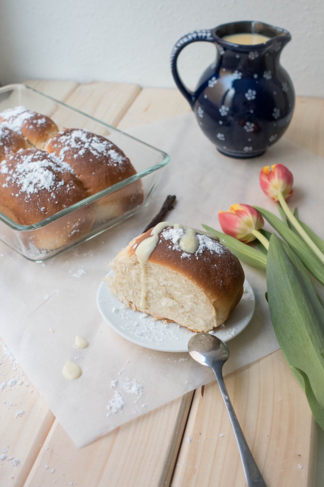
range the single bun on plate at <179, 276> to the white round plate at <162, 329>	5.1 centimetres.
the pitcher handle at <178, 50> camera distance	71.7 centimetres.
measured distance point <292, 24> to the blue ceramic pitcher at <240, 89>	22.7 centimetres.
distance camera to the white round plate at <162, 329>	53.6 centimetres.
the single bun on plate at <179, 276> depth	52.0 centimetres.
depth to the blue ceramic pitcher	69.2 centimetres.
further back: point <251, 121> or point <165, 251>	Point <251, 121>.
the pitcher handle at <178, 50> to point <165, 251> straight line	30.0 centimetres.
